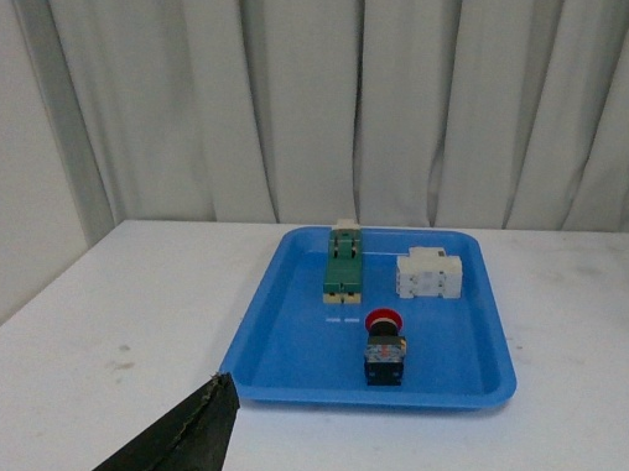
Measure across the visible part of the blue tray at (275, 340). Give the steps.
Actual size ≈ 27.0 cm
Edges: (246, 313), (501, 323)
Apparent size = sqrt((501 - 246)^2 + (323 - 313)^2) = 255 px
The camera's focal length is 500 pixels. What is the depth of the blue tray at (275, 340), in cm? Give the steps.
Distance from the camera = focal length * actual size / apparent size = 500 * 27.0 / 255 = 52.9 cm
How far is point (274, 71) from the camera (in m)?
0.633
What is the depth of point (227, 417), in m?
0.096
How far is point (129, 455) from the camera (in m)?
0.074
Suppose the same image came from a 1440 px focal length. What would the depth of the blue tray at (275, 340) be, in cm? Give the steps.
Distance from the camera = focal length * actual size / apparent size = 1440 * 27.0 / 255 = 152.5 cm
